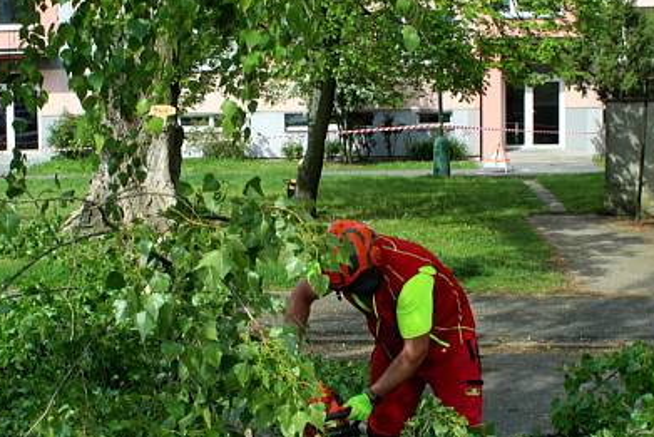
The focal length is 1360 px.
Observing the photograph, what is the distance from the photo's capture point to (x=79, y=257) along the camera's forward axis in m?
4.60

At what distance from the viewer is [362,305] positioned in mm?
5514

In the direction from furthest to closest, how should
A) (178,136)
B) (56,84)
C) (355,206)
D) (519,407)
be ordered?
(56,84) → (355,206) → (178,136) → (519,407)

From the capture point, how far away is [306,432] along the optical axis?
14.3ft

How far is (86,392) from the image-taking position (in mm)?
4302

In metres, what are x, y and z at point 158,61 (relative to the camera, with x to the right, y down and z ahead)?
(-0.53, -0.49, 4.20)

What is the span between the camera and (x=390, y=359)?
5799mm

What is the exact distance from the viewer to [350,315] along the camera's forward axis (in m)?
12.4

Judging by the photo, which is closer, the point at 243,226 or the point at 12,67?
the point at 243,226

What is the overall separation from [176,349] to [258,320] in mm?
248

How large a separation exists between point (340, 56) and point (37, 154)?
26519 millimetres

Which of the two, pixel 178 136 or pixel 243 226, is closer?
pixel 243 226

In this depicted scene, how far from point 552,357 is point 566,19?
864 cm

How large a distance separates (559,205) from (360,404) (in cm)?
1813

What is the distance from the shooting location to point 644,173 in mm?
20414

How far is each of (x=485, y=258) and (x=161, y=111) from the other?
11942mm

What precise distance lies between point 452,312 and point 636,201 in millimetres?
15486

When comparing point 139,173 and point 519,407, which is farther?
point 519,407

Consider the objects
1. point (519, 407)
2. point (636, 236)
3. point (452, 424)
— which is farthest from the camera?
point (636, 236)

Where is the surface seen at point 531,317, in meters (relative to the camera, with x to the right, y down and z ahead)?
(1.82, 0.88, 12.26)

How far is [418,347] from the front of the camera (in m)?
5.35

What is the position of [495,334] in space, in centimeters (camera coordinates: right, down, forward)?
(140, 96, 1141)

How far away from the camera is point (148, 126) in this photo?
382cm
